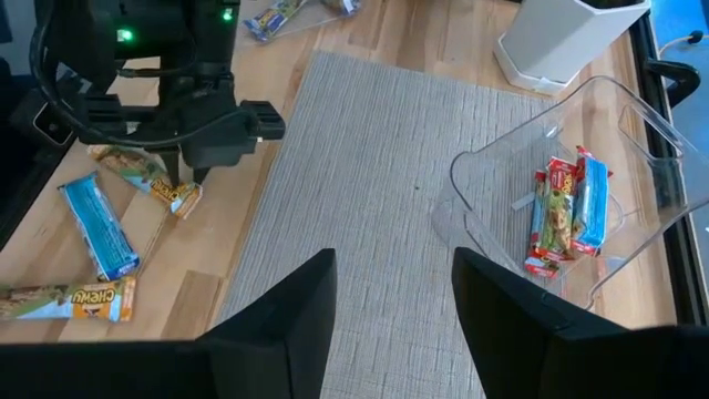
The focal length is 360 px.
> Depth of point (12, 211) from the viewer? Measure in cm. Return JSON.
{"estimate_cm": 37.8}
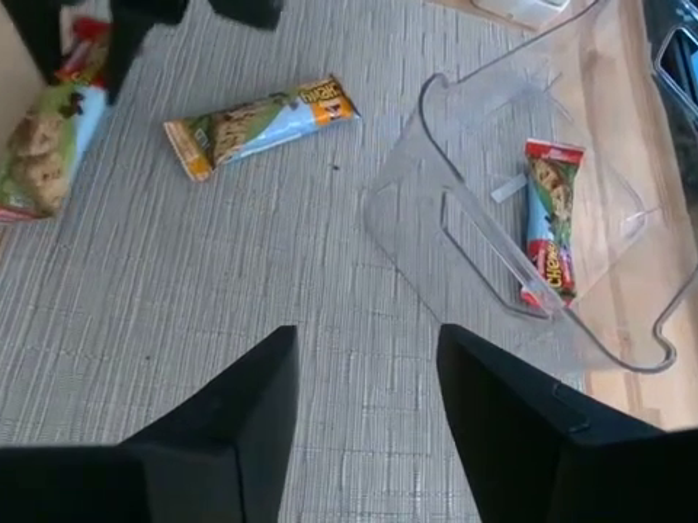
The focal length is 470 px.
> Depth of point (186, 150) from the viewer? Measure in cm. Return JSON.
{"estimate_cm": 28.2}
